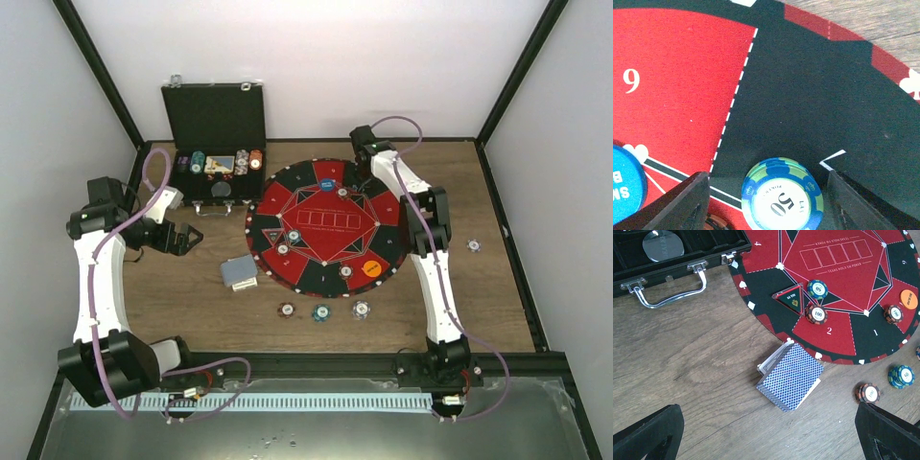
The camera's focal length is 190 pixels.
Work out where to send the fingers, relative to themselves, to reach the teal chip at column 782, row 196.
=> 0.6 centimeters to the right, 0.2 centimeters down and 0.7 centimeters back
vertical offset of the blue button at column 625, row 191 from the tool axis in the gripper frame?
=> 1.2 centimeters down
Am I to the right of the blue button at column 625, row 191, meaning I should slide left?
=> yes
